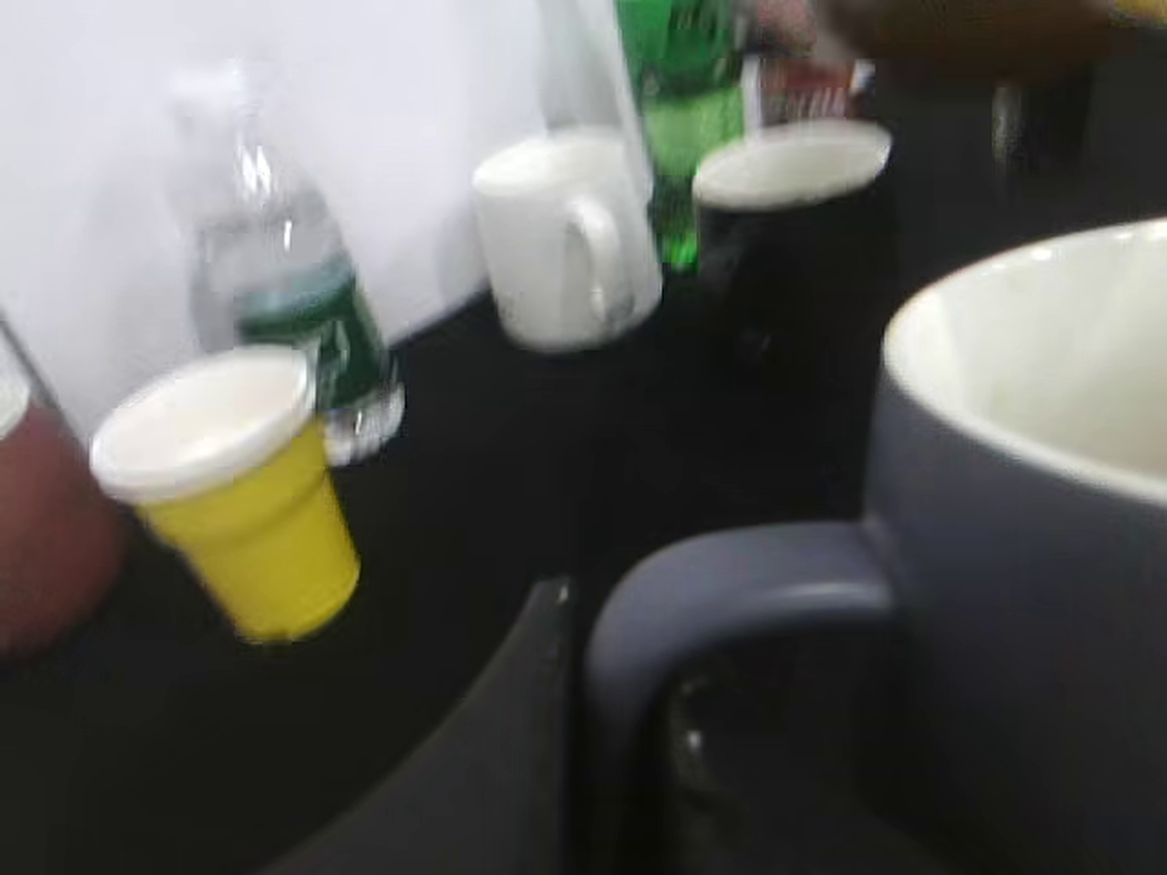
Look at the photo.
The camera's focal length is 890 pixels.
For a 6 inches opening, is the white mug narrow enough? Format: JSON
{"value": true}

